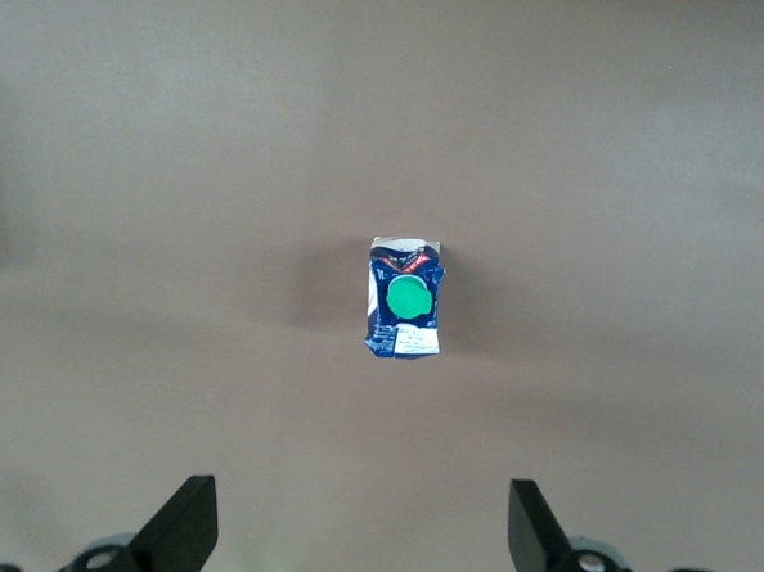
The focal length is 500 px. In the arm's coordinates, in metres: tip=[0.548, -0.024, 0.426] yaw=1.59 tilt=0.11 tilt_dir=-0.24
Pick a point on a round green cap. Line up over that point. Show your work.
Round green cap: at (407, 296)
Spot straight below the gripper: (392, 319)
Gap right in the picture ≈ 0.011 m
Gap up in the picture ≈ 0.020 m
Picture right, in the arm's axes = (cos(yaw), sin(yaw)) = (cos(1.59), sin(1.59)) = (-0.019, 1.000)
Picture up, in the arm's axes = (-sin(yaw), cos(yaw)) = (-1.000, -0.019)
Move = gap right × picture right + gap up × picture up = 0.011 × (-0.019, 1.000) + 0.020 × (-1.000, -0.019) = (-0.020, 0.011) m
Goal = tip + move = (0.548, -0.024) + (-0.020, 0.011) = (0.528, -0.013) m
Length of the move = √((-0.020)² + 0.011²) = 0.023 m
Lined up before the move (within 0.02 m)? 0.023 ≥ 0.02, so no
